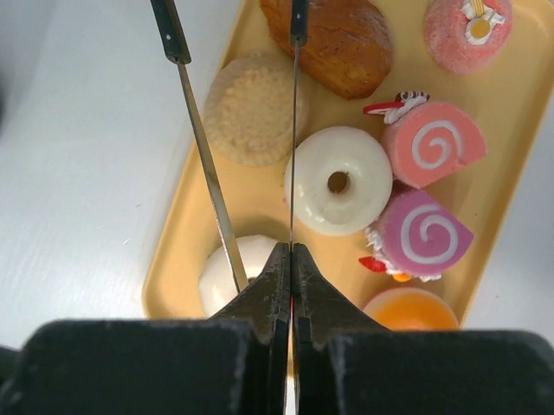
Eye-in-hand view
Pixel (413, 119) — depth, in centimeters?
22.5 cm.
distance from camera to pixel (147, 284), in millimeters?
257 mm.
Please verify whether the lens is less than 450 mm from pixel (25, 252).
Yes.
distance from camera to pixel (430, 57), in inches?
10.1 in.
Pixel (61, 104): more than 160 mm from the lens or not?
Yes.
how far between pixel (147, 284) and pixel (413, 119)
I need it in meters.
0.204 m.
